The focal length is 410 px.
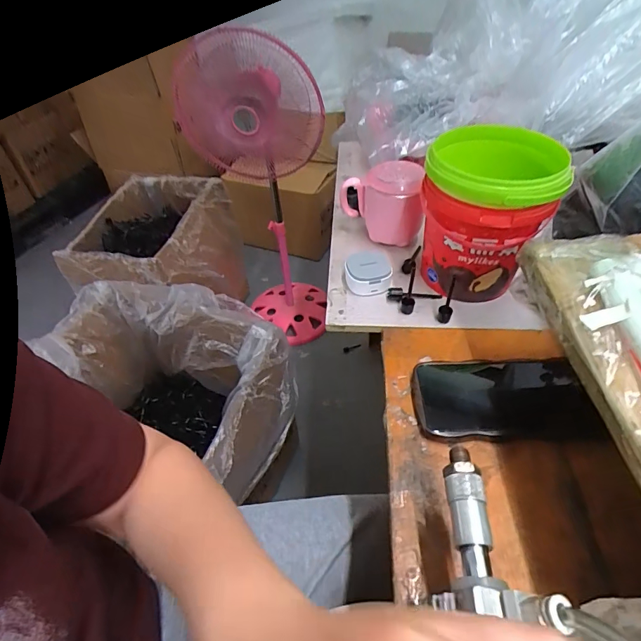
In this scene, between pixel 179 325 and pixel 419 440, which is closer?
pixel 419 440

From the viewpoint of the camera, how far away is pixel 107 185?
6.353ft

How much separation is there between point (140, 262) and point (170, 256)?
0.275 ft

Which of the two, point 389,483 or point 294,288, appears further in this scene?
point 294,288

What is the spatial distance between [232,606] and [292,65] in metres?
0.95

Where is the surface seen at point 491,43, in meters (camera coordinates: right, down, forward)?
(0.239, -0.387, 0.568)

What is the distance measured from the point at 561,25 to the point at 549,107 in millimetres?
77

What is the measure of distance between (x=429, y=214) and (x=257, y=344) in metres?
0.45

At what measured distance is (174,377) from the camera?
1071 millimetres

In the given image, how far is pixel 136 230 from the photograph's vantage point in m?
1.25

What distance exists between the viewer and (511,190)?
35.7 cm

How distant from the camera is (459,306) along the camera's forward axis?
1.518 feet

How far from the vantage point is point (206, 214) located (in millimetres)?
1204

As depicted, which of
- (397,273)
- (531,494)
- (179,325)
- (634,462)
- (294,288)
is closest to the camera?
(634,462)

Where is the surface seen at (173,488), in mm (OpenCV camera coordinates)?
(-97, 111, 269)

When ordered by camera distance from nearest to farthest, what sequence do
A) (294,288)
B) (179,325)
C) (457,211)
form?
1. (457,211)
2. (179,325)
3. (294,288)

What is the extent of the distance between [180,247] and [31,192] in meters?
1.42

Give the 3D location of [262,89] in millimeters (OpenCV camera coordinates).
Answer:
(-134, -535, 943)

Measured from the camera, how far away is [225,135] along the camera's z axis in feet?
3.16

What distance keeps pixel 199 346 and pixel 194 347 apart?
0.01 meters

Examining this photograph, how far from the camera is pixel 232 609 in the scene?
0.583 feet

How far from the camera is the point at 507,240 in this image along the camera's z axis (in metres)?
0.40
